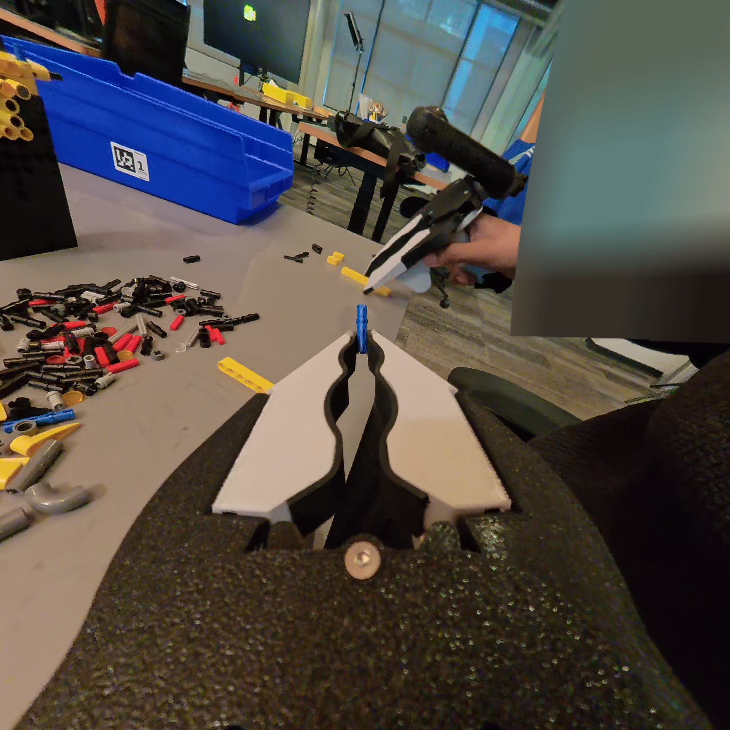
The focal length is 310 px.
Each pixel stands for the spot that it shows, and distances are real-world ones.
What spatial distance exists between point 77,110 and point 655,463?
0.61 m

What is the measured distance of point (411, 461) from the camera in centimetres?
7.4

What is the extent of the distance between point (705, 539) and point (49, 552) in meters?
0.27

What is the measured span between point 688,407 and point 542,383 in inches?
77.27

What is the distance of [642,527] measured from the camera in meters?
0.16

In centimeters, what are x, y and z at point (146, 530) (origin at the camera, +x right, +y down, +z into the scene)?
(-4.2, 3.2, 6.0)

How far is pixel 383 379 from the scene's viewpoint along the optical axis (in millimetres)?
104

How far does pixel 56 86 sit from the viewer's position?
1.078ft

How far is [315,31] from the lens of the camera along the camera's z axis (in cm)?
490.0

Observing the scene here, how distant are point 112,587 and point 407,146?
1.71 metres

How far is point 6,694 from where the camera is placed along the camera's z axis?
92mm

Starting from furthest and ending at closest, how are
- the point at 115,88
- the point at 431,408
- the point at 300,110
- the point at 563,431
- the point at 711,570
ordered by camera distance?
1. the point at 300,110
2. the point at 115,88
3. the point at 563,431
4. the point at 711,570
5. the point at 431,408

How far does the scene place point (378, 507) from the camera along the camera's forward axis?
0.579ft

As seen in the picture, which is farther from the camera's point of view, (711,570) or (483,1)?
(483,1)

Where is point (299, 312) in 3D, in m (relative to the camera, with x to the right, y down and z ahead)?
(-0.065, -0.052, 0.302)

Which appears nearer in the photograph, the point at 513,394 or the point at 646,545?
the point at 646,545

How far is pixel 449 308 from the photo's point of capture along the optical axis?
91.65 inches
